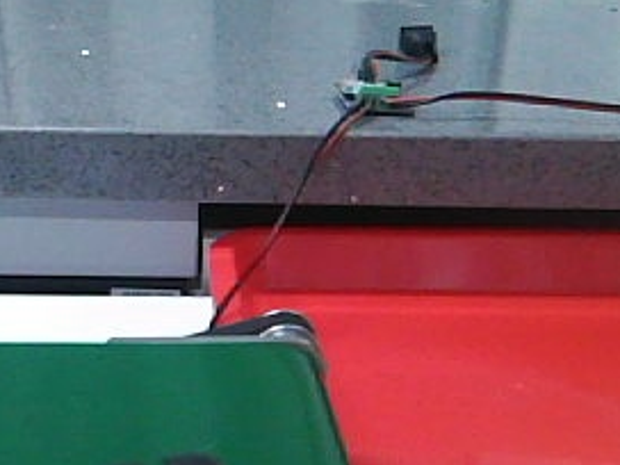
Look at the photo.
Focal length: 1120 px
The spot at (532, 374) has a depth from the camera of 0.54 metres.
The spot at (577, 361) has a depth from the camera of 0.56 metres.
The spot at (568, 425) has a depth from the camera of 0.50 metres.
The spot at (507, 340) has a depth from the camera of 0.57 metres.
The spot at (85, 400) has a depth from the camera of 0.37 metres.
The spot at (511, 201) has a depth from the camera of 0.59 metres.
